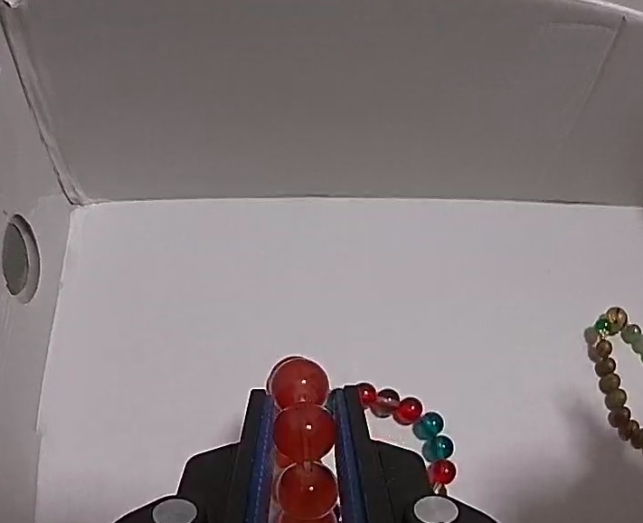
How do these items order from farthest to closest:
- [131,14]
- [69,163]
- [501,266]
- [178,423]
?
[501,266] → [69,163] → [178,423] → [131,14]

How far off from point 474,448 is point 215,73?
0.175m

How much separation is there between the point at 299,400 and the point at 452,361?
0.118 m

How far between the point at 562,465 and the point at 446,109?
0.155 m

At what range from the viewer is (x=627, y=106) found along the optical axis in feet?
0.727

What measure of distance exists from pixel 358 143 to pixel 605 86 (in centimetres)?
11.4

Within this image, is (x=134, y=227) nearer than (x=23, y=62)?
No

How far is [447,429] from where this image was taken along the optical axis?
0.687 feet

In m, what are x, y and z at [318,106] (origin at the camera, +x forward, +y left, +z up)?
(0.216, 0.001, 0.062)

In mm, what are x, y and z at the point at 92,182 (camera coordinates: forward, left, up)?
(237, 104, 37)

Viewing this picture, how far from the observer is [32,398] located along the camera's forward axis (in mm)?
190

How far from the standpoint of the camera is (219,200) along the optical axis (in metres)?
0.257

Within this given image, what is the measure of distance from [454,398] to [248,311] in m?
0.092

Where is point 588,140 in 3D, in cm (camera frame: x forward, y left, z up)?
(24.0, -12.7, 5.8)

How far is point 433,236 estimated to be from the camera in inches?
10.18

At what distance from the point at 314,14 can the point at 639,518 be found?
24.0 cm

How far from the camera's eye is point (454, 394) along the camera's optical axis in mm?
217

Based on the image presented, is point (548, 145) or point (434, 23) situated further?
point (548, 145)

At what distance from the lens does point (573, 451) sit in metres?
0.207

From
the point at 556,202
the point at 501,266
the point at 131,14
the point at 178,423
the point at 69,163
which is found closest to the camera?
the point at 131,14

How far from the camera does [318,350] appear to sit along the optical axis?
223 millimetres

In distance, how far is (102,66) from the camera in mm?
186

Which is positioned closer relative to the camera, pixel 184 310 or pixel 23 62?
pixel 23 62
